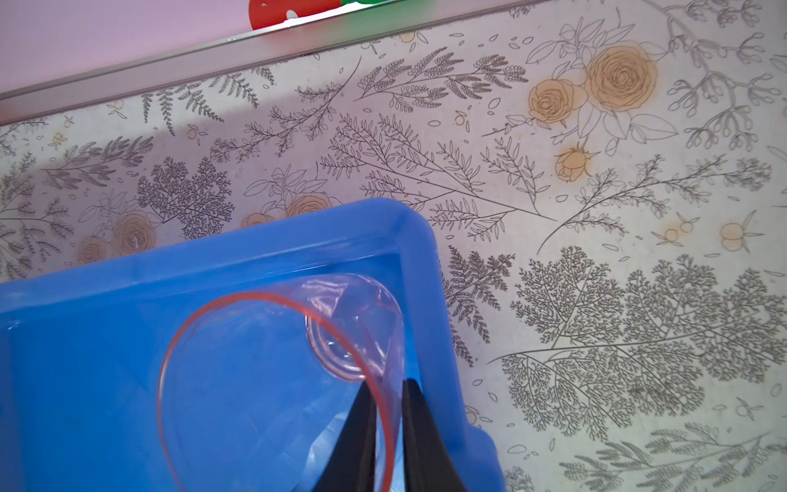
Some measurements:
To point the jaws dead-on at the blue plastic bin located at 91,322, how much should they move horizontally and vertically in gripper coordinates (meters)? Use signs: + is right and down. -0.228, 0.063
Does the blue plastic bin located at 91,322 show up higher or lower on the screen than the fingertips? higher
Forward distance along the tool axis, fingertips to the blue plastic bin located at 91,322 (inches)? 4.1
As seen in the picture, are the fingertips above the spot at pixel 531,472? yes
